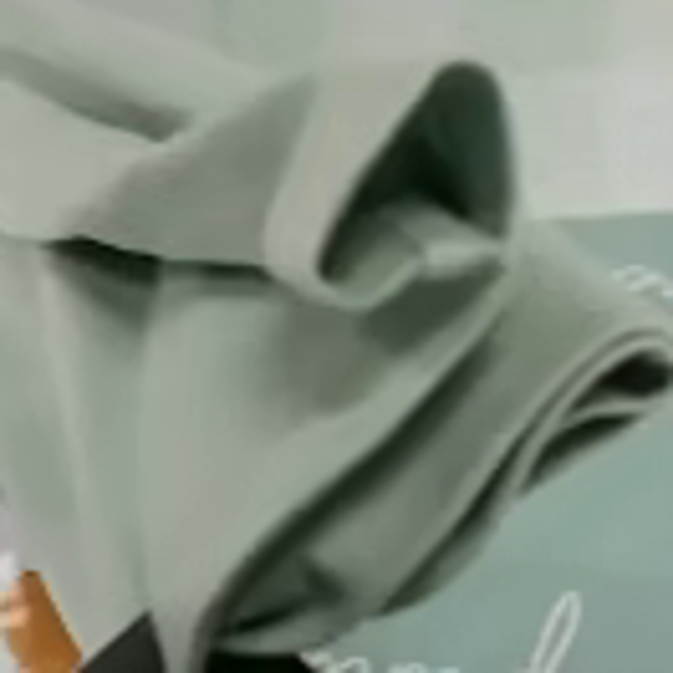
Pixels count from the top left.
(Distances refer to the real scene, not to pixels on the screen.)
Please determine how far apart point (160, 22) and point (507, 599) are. 8.2 inches
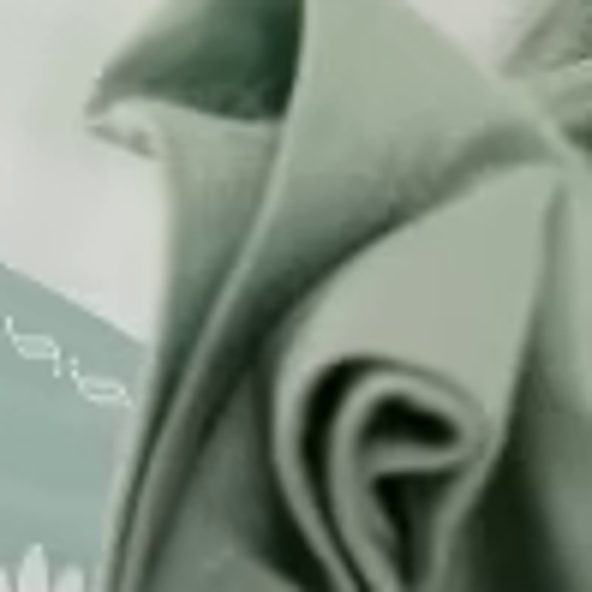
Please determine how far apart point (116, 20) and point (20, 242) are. 3.0 inches
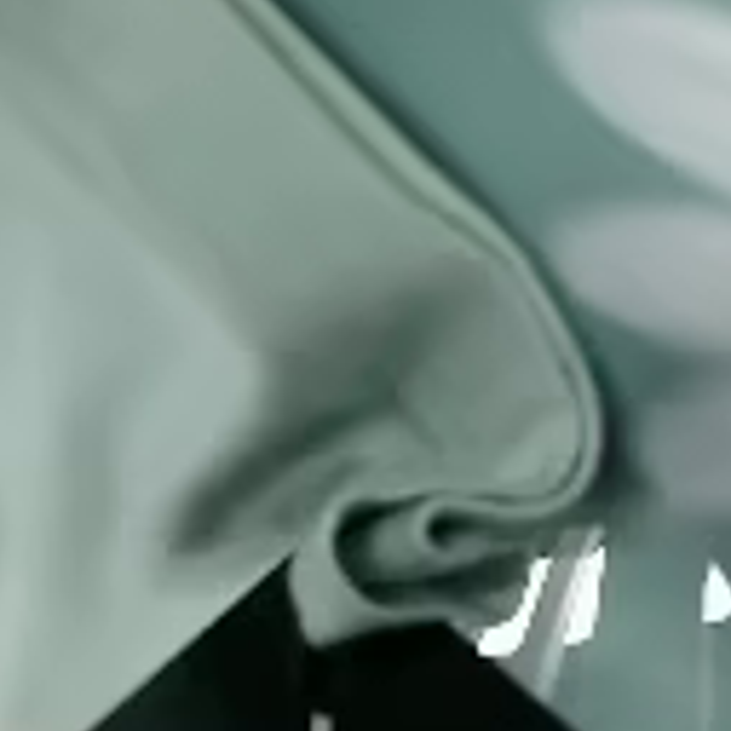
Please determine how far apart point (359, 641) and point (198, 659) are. 0.9 inches
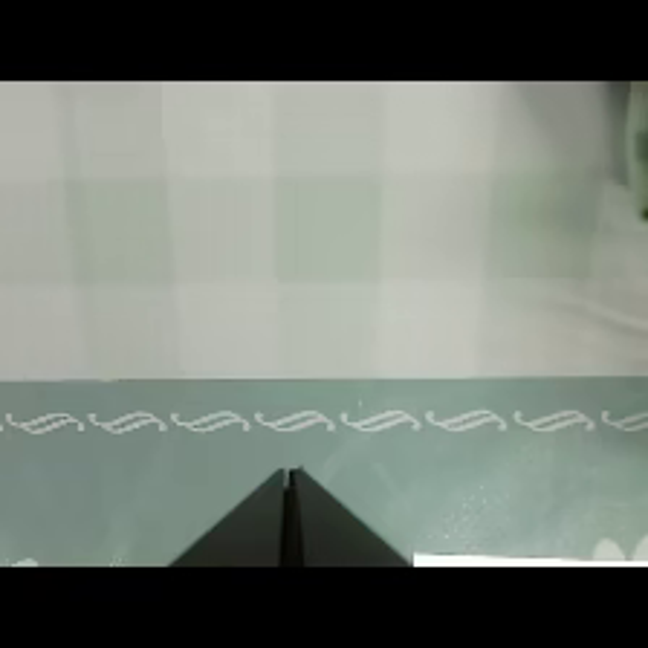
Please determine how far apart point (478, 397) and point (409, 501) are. 2.3 inches
